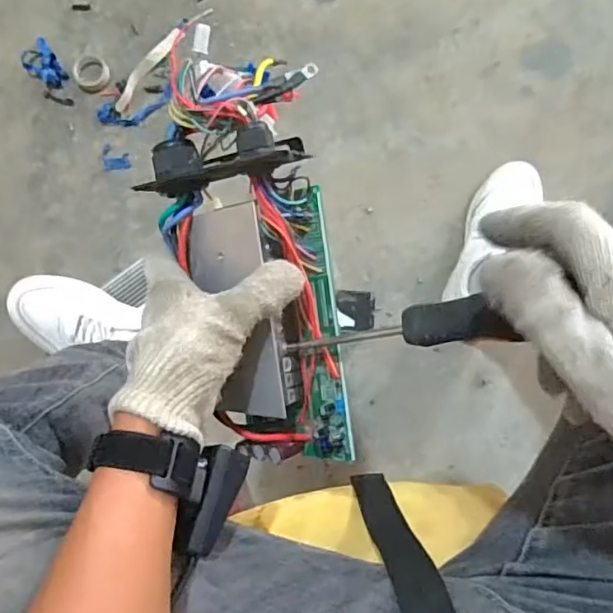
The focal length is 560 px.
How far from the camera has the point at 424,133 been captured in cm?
87.4

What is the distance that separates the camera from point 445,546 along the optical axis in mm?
453

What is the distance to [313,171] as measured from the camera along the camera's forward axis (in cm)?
86.2

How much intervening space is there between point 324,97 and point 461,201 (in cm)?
26.8

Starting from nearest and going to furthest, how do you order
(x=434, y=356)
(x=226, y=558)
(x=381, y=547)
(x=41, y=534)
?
1. (x=41, y=534)
2. (x=226, y=558)
3. (x=381, y=547)
4. (x=434, y=356)

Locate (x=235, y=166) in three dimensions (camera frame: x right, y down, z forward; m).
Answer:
(-0.049, -0.096, 0.384)

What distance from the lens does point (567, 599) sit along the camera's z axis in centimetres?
36.7

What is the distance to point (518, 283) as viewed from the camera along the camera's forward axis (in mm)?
254

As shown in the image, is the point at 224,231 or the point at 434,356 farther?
the point at 434,356

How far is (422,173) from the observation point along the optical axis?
2.875 ft

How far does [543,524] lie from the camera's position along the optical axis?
0.402 metres

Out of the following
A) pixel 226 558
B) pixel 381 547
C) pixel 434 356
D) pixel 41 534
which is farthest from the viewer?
pixel 434 356

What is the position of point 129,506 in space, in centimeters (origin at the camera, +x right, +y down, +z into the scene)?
(-9.8, 11.1, 30.7)

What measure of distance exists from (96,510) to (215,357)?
0.107 meters

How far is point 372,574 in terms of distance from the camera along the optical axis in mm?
381

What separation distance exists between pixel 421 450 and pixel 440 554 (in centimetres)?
40.0

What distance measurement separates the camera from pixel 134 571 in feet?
0.976

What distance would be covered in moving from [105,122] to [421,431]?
668mm

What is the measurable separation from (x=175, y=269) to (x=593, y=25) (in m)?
0.854

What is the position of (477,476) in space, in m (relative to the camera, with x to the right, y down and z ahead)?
(0.252, 0.253, 0.843)

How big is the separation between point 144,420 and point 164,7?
780mm

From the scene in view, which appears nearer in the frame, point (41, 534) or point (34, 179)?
point (41, 534)

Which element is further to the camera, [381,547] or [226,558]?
[381,547]
